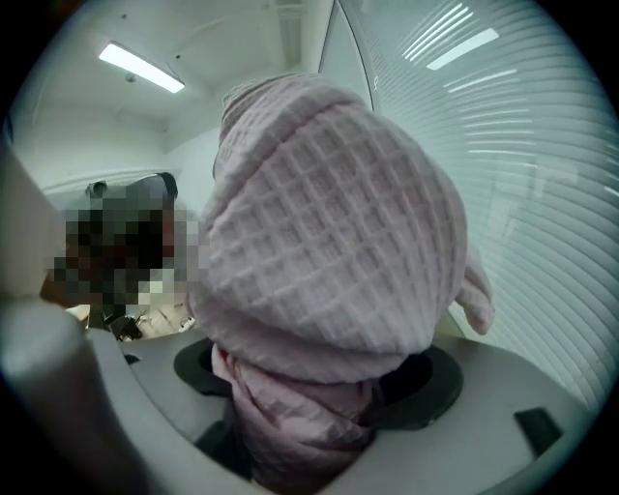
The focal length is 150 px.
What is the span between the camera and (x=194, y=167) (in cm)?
230.8

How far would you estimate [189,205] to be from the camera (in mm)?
2626

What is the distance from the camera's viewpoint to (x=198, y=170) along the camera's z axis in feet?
7.687

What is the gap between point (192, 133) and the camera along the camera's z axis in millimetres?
1997

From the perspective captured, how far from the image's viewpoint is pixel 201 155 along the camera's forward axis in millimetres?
2219

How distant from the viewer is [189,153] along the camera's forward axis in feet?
7.094
